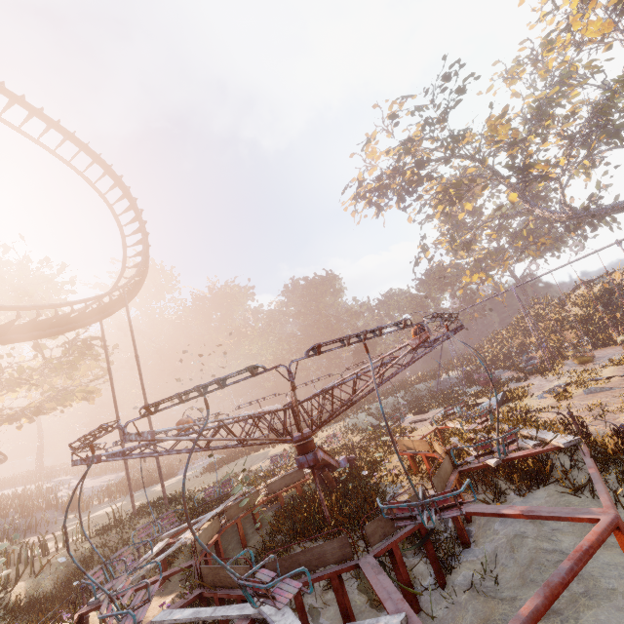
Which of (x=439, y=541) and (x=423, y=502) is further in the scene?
(x=439, y=541)

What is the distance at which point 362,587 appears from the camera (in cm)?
632

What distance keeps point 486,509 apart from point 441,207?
3527 cm

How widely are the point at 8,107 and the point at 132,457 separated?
2185 cm

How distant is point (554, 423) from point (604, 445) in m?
3.42

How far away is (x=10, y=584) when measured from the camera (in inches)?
434

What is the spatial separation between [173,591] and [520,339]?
123 ft

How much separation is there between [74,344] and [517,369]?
109ft

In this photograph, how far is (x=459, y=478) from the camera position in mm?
7820

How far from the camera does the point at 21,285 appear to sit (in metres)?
21.0

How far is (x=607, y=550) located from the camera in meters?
4.71

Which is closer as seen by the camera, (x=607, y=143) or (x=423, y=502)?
(x=423, y=502)

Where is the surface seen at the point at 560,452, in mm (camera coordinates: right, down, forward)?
(6316, 3586, 7941)

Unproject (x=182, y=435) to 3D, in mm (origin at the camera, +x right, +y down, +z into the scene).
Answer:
(-2944, 2810, 7109)

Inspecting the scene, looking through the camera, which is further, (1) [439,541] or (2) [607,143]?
(2) [607,143]

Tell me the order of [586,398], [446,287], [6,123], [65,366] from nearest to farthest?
[586,398] → [6,123] → [65,366] → [446,287]

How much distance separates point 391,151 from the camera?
2894cm

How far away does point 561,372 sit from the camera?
19078mm

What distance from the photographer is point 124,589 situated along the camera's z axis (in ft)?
15.9

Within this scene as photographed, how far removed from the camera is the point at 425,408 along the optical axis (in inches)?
899

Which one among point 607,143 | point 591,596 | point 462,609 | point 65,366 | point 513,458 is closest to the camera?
point 591,596

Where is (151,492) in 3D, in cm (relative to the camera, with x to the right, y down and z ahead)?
(-1210, 1365, 2355)

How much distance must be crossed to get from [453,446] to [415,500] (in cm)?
370
